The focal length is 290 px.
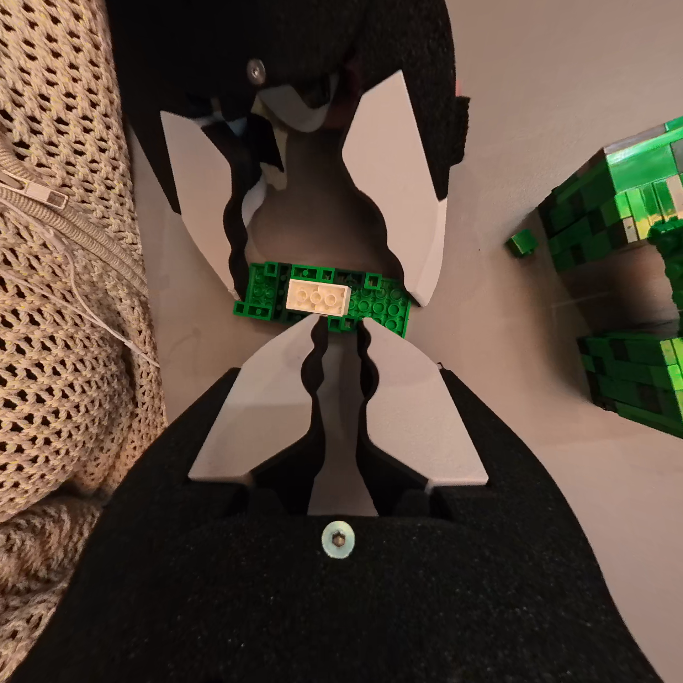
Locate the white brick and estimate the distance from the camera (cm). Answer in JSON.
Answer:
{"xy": [318, 297], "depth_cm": 15.1}

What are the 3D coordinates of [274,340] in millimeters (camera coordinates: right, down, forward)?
(-25, 0, 107)

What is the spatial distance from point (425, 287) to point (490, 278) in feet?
0.123

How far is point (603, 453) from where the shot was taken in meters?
0.134

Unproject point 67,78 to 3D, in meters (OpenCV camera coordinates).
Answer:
(-0.148, -0.142, 0.154)

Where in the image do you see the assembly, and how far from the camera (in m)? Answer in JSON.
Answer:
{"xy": [384, 306], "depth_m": 0.151}

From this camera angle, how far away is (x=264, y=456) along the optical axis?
2.63 inches

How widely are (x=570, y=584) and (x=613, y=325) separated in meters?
0.130

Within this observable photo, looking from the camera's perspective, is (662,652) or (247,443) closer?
(247,443)

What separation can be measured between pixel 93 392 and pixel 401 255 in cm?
20.3

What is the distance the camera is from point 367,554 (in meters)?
0.048

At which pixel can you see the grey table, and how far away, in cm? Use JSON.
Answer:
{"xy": [499, 110], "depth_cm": 14.0}

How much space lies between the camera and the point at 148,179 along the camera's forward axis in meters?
0.194

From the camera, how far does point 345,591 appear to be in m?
0.043

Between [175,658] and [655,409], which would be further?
[655,409]

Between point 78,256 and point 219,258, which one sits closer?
point 219,258

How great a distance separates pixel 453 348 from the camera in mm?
150

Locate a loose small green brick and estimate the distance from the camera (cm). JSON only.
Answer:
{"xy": [521, 240], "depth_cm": 13.3}

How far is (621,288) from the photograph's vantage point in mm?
131

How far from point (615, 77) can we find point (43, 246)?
0.290 m

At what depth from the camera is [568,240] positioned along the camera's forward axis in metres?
0.122
